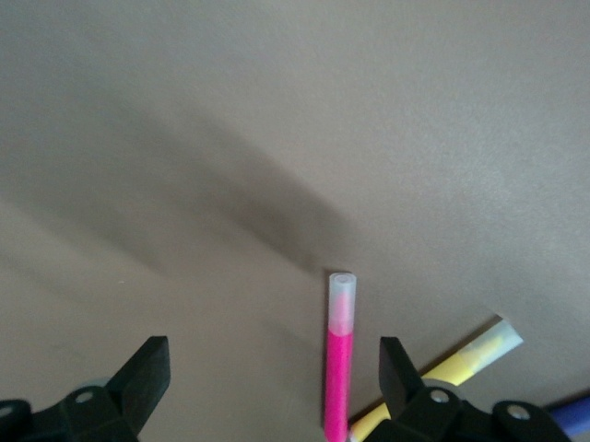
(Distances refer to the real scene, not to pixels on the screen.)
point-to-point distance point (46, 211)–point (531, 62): 271 mm
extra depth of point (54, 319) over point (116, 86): 54 mm
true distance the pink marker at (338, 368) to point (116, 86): 206 mm
